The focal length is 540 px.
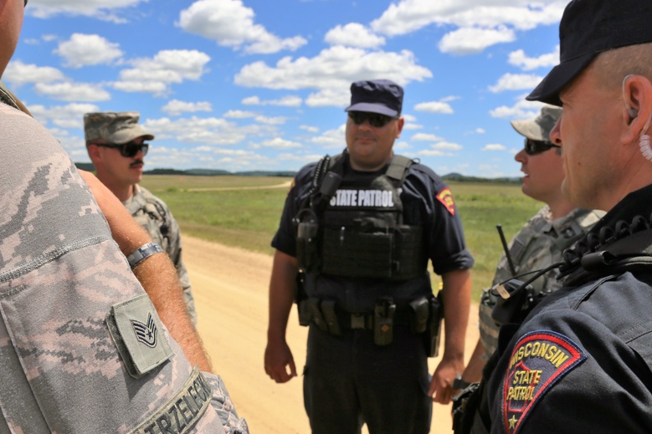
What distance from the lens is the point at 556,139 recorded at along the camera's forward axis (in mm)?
1698

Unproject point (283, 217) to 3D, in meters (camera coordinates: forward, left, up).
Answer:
(3.87, 0.31, 0.00)

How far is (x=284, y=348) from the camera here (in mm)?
3886

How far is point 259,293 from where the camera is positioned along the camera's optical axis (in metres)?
8.96

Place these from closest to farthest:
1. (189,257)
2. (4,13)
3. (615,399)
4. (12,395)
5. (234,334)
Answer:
(12,395) → (615,399) → (4,13) → (234,334) → (189,257)

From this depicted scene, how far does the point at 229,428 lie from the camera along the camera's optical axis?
112cm

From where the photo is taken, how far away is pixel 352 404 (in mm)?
3438

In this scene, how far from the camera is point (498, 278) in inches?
134

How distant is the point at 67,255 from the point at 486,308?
268cm

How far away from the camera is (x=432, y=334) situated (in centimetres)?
351

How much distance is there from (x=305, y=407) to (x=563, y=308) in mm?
2765

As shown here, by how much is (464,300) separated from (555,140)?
2.01m

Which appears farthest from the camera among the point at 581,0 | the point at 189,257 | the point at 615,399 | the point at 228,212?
the point at 228,212

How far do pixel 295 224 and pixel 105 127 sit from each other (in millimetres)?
2161

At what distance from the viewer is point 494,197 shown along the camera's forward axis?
195ft

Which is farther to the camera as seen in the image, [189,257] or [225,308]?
[189,257]

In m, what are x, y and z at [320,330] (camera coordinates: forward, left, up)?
(3.55, 0.04, -0.75)

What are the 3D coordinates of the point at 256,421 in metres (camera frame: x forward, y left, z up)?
(4.71, 0.61, -1.80)

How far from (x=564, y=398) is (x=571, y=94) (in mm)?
857

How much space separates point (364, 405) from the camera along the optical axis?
11.2ft

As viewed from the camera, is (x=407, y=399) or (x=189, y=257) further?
(x=189, y=257)

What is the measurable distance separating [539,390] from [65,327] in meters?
0.88

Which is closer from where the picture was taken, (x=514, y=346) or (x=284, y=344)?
(x=514, y=346)
